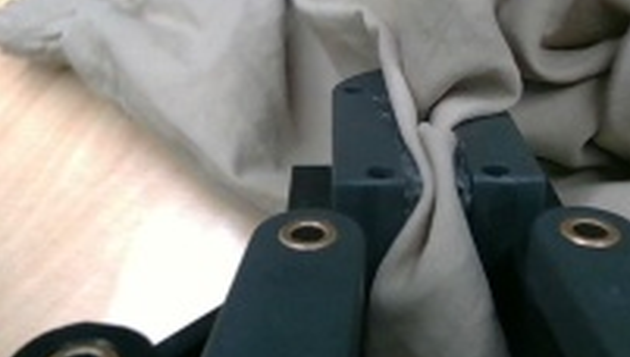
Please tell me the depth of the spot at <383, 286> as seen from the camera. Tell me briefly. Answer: Roughly 8.6 cm.
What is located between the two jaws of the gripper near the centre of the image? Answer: A fold of greyish-beige fabric is held between the jaws.
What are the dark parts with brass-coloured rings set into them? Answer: Parts of the gripper
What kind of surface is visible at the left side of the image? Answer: A light, wood-like surface
